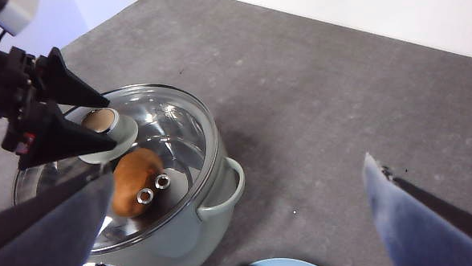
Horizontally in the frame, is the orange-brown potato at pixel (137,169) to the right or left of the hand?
left
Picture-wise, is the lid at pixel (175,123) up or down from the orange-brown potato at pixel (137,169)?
up
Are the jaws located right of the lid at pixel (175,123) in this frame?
Yes.
